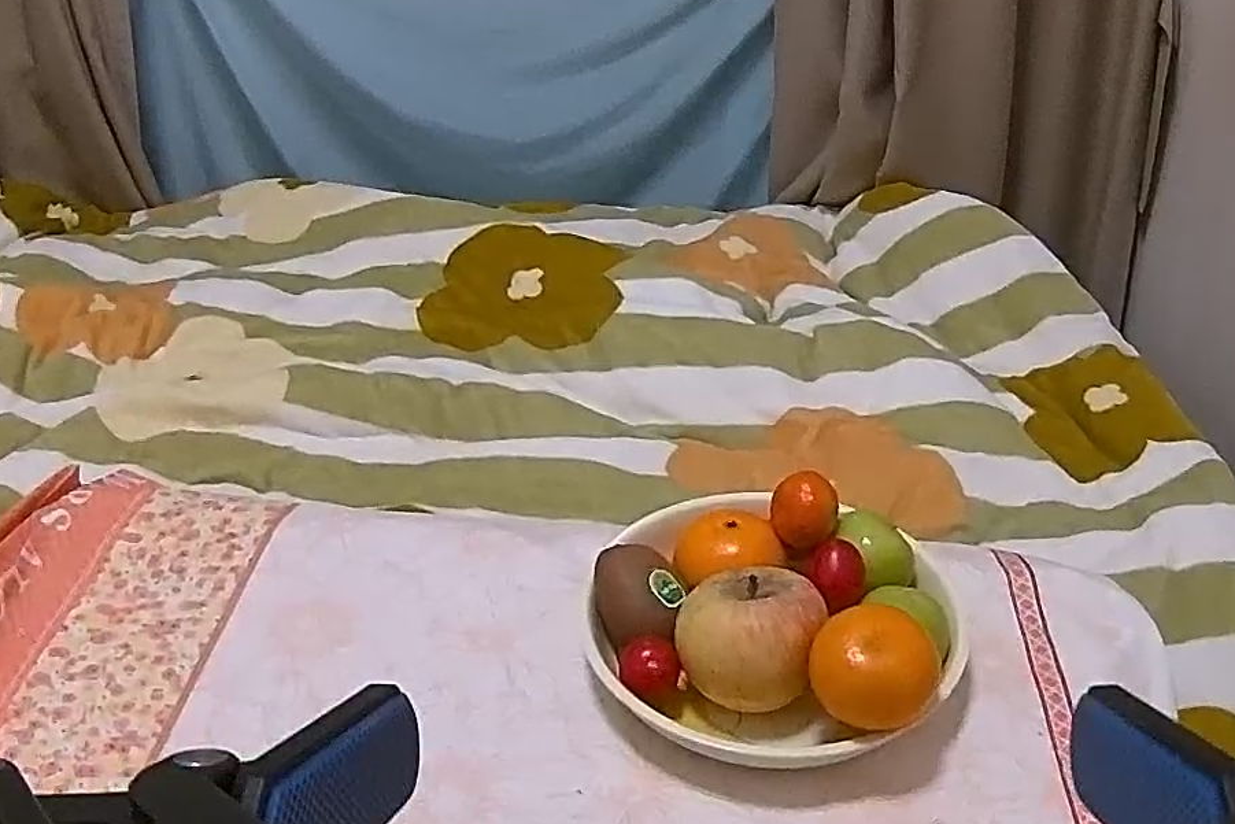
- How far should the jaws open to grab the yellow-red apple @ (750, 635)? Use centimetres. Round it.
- It measures about 6 cm.
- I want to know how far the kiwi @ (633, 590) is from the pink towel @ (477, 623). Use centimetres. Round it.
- Somewhere around 10 cm.
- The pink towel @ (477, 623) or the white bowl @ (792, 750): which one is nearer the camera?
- Closer: the white bowl
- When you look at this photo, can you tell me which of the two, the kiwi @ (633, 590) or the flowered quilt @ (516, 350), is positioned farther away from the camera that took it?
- The flowered quilt, it's more distant.
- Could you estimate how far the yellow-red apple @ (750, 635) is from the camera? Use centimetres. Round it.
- 46 cm from the camera.
